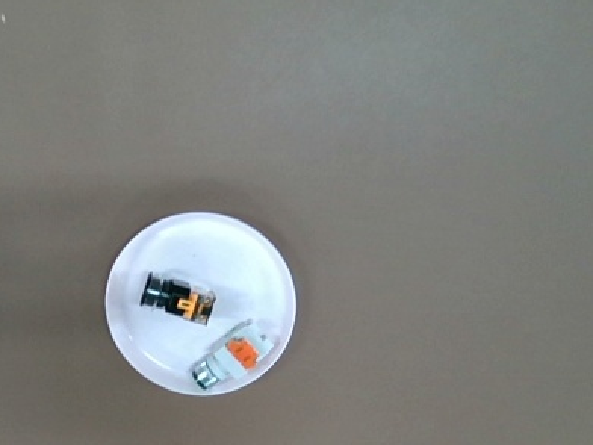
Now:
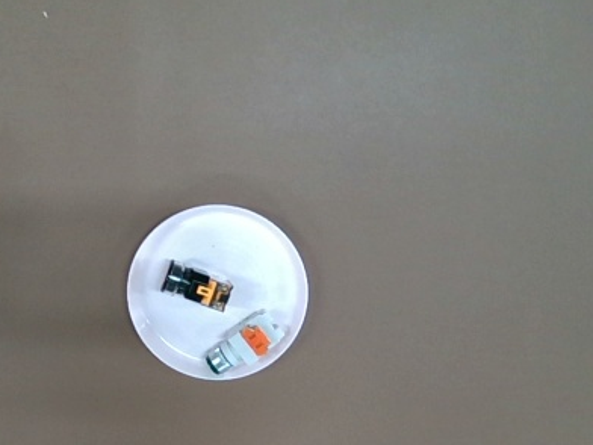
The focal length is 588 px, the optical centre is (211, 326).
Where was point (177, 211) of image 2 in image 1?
[154, 220]
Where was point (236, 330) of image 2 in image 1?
[222, 343]
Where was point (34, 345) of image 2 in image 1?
[14, 364]
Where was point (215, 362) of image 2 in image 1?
[201, 377]
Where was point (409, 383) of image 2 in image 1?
[408, 391]
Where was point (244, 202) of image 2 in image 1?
[224, 207]
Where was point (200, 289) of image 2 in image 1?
[181, 303]
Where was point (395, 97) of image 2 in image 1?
[381, 89]
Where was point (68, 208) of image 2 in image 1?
[40, 221]
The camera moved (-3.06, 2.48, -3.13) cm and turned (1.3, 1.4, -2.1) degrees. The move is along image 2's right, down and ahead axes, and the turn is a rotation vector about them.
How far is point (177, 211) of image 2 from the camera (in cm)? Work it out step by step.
Match in image 1: (154, 220)
Lens distortion: small
Without the rotation = (154, 220) rotated by (-1.3, -1.4, 2.1) degrees = (143, 231)
Disparity in x = 143 − 177 = -34 px
Pixels from centre = 143 − 211 = -68 px
Depth = (focal length × move right − pixels from centre × move ahead) / disparity = (588 × (-3.06) − (-68) × (-3.13)) / (-34) = (-1799.28 − 212.84) / (-34) = -2012.12 / (-34) = 59.2 cm
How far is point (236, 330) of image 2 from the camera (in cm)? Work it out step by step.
Match in image 1: (222, 343)
Lens distortion: small
Without the rotation = (222, 343) rotated by (-1.3, -1.4, 2.1) degrees = (207, 356)
Disparity in x = 207 − 236 = -29 px
Pixels from centre = 207 − 211 = -4 px
Depth = (focal length × move right − pixels from centre × move ahead) / disparity = (588 × (-3.06) − (-4) × (-3.13)) / (-29) = (-1799.28 − 12.52) / (-29) = -1811.8 / (-29) = 62.5 cm
